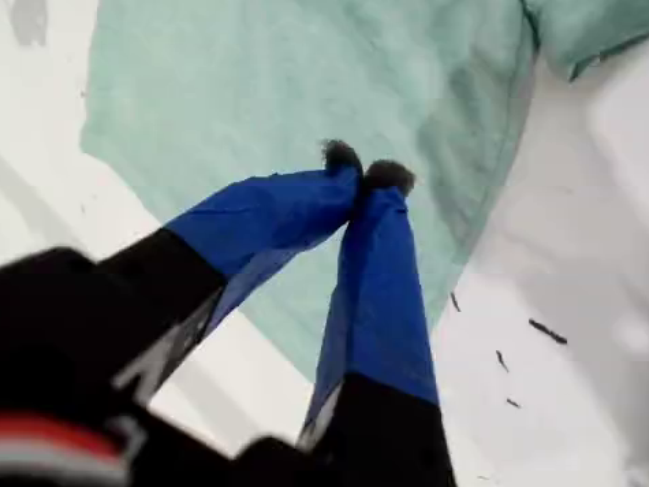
How far apart are point x=507, y=14 and point x=612, y=162 in real space, point to point?
6.2 cm
How far apart are point x=612, y=71 and point x=279, y=69 in real space, point to point?
15.4 cm
How far apart are point x=112, y=122 and point x=503, y=413 in real space, point to point?
27.7 cm
Along the viewing direction, how far away is point x=503, y=413?
27.1 cm
